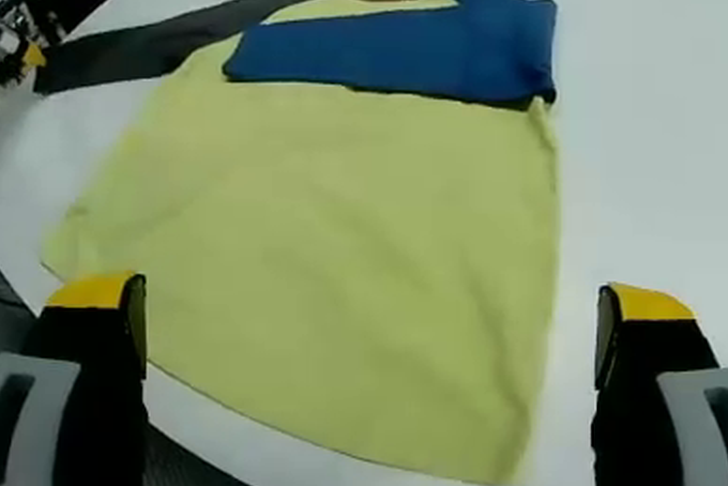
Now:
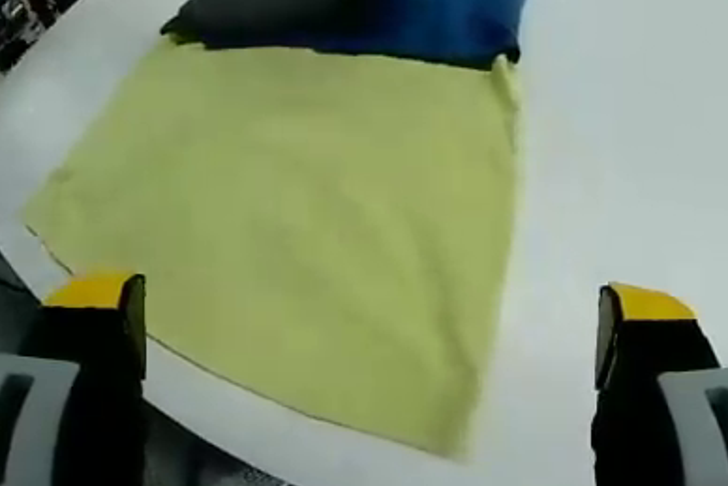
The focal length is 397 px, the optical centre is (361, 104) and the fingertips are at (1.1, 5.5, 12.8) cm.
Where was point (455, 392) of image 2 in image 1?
[505, 428]
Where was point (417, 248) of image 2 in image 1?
[458, 288]
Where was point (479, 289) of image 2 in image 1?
[525, 329]
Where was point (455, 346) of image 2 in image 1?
[502, 384]
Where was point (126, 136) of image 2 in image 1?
[149, 171]
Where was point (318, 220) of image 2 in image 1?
[359, 263]
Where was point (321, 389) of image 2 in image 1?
[365, 430]
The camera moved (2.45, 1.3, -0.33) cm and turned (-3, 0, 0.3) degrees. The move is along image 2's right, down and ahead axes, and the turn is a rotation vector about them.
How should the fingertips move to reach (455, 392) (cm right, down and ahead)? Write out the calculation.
Same point in image 1: (505, 428)
Lens distortion: too large to triangulate
Estimated depth ≈ 13.9 cm
Right of the camera ≈ 4.2 cm
Down from the camera ≈ 12.8 cm
From the fingertips = (right, down, depth) - fingertips = (4.2, 12.8, 13.9) - (1.1, 5.5, 12.8) = (3.1, 7.3, 1.1) cm
Between the fingers? no
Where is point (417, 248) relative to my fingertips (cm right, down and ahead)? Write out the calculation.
Same point in image 1: (458, 288)
Lens distortion: too large to triangulate
Estimated depth ≈ 19.4 cm
Right of the camera ≈ 2.9 cm
Down from the camera ≈ 7.4 cm
From the fingertips = (right, down, depth) - fingertips = (2.9, 7.4, 19.4) - (1.1, 5.5, 12.8) = (1.8, 1.9, 6.6) cm
Between the fingers? no
